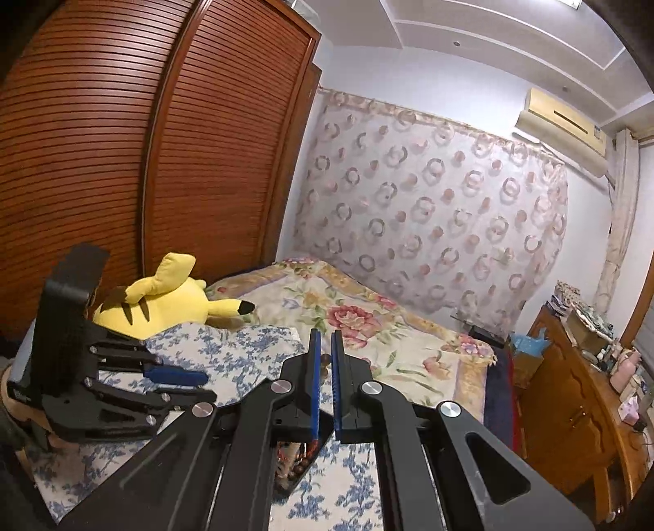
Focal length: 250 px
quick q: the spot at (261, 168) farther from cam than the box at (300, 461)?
yes

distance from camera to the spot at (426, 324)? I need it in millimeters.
1290 millimeters

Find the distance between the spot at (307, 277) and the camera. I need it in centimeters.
138.6 centimeters

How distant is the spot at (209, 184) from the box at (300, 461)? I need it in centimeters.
101.4 centimeters

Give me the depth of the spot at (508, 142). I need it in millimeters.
1365 millimeters

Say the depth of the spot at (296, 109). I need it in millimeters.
1133 millimeters

